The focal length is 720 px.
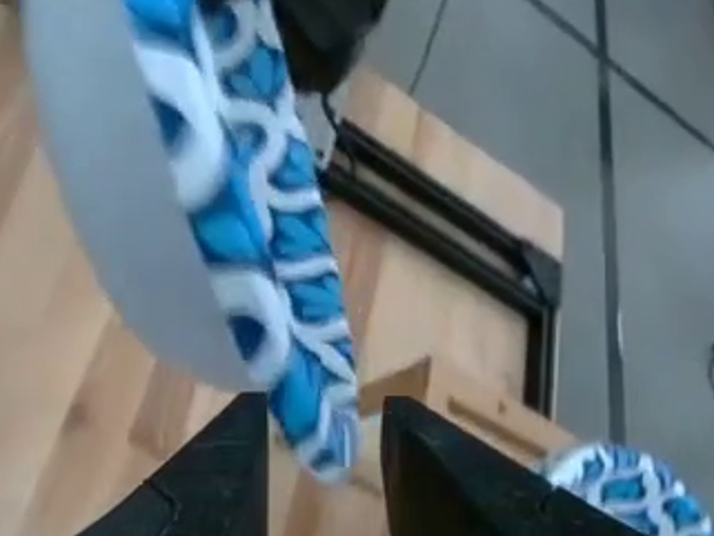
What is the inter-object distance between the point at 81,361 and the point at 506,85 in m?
2.508

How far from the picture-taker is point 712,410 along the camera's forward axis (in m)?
2.768

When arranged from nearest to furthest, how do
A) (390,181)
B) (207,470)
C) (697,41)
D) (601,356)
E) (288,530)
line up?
(207,470) → (288,530) → (390,181) → (601,356) → (697,41)

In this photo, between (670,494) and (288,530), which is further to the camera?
(288,530)

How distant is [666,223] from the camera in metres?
3.096

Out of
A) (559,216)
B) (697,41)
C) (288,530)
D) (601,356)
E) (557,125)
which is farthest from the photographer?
(697,41)

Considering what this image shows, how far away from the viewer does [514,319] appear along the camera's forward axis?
757 mm

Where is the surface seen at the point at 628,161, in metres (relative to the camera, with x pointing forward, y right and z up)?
(3.121, 1.082, 0.428)

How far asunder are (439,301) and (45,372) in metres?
0.378

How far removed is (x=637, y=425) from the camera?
2429 millimetres

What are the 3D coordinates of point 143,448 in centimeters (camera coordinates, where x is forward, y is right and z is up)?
(46.0, -14.2, -12.0)

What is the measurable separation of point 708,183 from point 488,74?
140.0 cm

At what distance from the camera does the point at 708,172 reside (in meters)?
3.543

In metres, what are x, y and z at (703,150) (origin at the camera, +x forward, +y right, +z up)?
(3.624, 1.591, 0.542)

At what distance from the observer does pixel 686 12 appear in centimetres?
417.2

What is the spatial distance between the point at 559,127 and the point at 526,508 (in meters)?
2.951

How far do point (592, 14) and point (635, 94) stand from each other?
16.21 inches

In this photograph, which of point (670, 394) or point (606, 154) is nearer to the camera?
point (670, 394)

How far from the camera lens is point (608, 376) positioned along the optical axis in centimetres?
243.5

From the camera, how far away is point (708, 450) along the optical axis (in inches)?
104.03

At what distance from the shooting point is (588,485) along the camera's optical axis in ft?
1.306

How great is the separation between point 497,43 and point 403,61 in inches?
23.30
